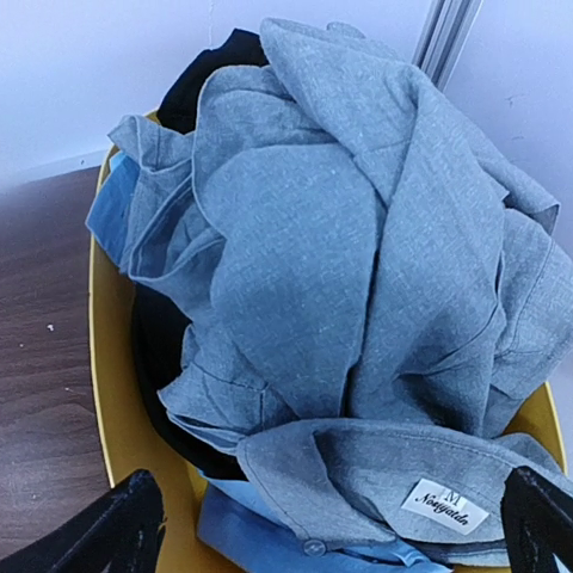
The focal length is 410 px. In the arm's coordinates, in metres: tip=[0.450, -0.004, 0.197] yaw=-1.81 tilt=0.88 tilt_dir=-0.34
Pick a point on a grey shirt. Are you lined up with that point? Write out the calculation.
Grey shirt: pixel (345, 275)
Where the gripper would land if lowered straight down: (320, 493)
Offset right in the picture ≈ 0.004 m
Offset up in the picture ≈ 0.062 m
Picture right, in the arm's axes = (cos(yaw), sin(yaw)) = (cos(-1.81), sin(-1.81)) = (-0.237, -0.972)
Picture up, in the arm's axes = (-sin(yaw), cos(yaw)) = (0.972, -0.237)
Move = offset right × picture right + offset up × picture up = 0.004 × (-0.237, -0.972) + 0.062 × (0.972, -0.237) = (0.059, -0.019) m
New position = tip + move = (0.450, -0.004) + (0.059, -0.019) = (0.509, -0.023) m
Length of the move = √(0.059² + (-0.019)²) = 0.062 m
Lined up (within 0.02 m)? 0.062 ≥ 0.02, so no
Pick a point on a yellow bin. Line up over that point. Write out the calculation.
Yellow bin: pixel (106, 358)
Where the gripper would land if lowered straight down: (320, 493)
Offset right in the picture ≈ -0.097 m
Offset up in the picture ≈ 0.053 m
Picture right, in the arm's axes = (cos(yaw), sin(yaw)) = (cos(-1.81), sin(-1.81)) = (-0.237, -0.972)
Picture up, in the arm's axes = (-sin(yaw), cos(yaw)) = (0.972, -0.237)
Move = offset right × picture right + offset up × picture up = -0.097 × (-0.237, -0.972) + 0.053 × (0.972, -0.237) = (0.075, 0.082) m
New position = tip + move = (0.450, -0.004) + (0.075, 0.082) = (0.525, 0.078) m
Length of the move = √(0.075² + 0.082²) = 0.111 m
Lined up already (within 0.02 m)? 0.111 ≥ 0.02, so no
